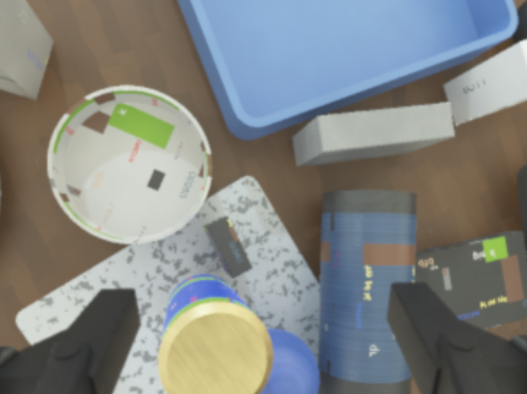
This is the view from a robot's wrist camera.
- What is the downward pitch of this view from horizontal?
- 78 deg.
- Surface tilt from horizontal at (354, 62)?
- 0 deg.
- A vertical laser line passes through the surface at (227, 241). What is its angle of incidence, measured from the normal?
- 0 deg.
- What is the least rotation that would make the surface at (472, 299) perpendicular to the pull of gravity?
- 0 deg.
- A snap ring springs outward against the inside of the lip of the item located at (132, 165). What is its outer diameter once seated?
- 10 cm.
